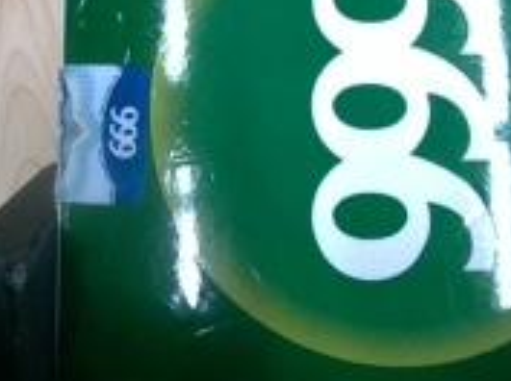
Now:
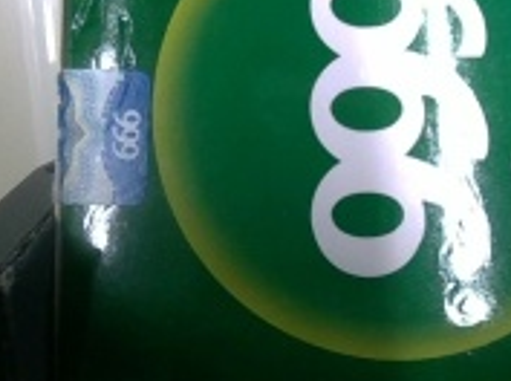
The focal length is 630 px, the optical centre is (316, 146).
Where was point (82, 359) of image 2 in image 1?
moved
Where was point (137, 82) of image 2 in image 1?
moved
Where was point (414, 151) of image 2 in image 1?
moved
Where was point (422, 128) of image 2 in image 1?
moved
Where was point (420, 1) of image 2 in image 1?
moved
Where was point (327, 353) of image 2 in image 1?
moved
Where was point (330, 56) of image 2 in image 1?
moved
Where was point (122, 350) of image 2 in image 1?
moved
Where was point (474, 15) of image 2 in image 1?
moved
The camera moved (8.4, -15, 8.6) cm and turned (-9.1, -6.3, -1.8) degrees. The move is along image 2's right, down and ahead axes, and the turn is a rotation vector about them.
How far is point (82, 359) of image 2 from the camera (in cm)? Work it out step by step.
Same point in image 1: it moved, so can't triangulate
Depth by eye ≈ 7.4 cm
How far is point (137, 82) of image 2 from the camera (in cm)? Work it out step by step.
Same point in image 1: it moved, so can't triangulate
Depth by eye ≈ 7.4 cm
